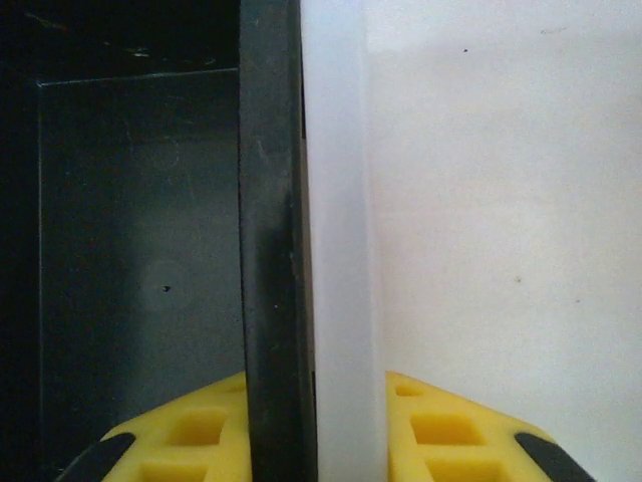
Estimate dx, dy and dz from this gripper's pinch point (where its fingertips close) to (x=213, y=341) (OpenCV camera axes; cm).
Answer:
(-3.6, -0.2, 3.9)

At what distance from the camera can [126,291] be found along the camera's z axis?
136 mm

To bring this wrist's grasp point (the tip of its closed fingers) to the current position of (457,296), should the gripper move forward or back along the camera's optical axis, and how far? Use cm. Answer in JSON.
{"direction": "forward", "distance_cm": 3.8}

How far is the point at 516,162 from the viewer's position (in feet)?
0.429

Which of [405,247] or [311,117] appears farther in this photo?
[405,247]

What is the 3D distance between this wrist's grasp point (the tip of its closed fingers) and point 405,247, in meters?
0.060

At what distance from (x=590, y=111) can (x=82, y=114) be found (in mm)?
175

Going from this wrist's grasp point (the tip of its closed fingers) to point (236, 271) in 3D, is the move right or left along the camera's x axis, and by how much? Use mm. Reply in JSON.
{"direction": "left", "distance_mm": 28}

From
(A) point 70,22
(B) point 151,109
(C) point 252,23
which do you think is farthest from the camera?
(B) point 151,109

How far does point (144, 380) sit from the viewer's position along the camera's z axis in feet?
0.438

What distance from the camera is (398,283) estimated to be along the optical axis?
133 mm

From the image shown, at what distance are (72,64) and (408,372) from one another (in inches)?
6.14

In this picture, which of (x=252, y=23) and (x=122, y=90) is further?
(x=122, y=90)

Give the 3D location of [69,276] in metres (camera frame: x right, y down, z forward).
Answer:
(-0.087, 0.012, 0.139)

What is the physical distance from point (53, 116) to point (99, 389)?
0.099 meters

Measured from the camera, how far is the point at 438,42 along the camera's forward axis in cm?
13.7

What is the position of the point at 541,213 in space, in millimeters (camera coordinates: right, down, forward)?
(74, -10, 129)

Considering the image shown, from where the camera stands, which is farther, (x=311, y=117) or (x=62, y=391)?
(x=62, y=391)

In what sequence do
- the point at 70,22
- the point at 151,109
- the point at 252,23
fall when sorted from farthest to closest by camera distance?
the point at 151,109
the point at 70,22
the point at 252,23

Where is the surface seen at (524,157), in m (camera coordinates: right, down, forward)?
(0.069, -0.028, 0.131)

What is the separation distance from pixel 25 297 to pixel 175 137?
3.00 inches

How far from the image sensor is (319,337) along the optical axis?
6.1 centimetres

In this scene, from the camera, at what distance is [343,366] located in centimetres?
6.1

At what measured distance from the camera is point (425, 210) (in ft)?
0.438

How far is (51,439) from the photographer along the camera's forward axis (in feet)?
0.446

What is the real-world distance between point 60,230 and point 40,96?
5.0 centimetres
